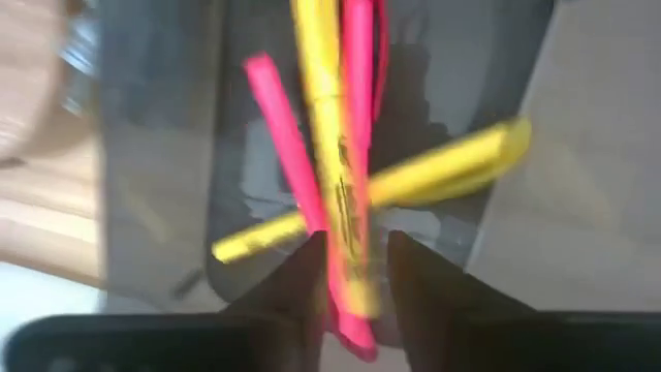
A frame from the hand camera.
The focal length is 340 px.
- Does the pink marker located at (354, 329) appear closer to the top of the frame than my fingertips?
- Nope
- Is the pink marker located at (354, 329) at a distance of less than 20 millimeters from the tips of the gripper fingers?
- Nope
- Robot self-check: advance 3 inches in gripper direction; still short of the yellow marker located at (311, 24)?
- Nope
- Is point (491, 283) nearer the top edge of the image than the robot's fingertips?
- Nope
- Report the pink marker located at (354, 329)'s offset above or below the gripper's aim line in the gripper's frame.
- 43 millimeters down
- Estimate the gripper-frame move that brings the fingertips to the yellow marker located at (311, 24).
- 16 millimeters to the left; 69 millimeters up; 37 millimeters forward
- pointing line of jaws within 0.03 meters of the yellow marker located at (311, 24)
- Nope
